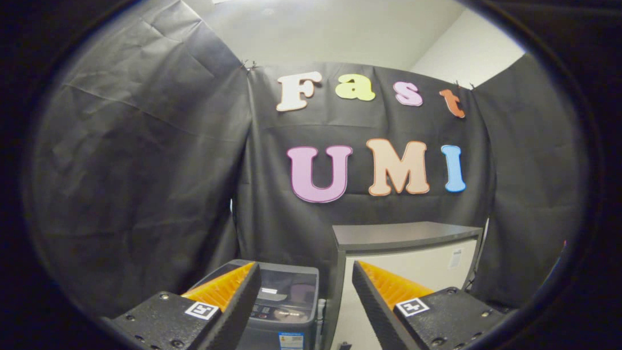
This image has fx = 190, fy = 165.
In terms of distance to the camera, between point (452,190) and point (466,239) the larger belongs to point (452,190).
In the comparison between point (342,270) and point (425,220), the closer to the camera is point (342,270).
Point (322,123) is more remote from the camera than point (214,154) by 183 millimeters.
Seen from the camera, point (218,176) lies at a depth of 670 millimeters.
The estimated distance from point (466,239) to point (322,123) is 776 millimeters.
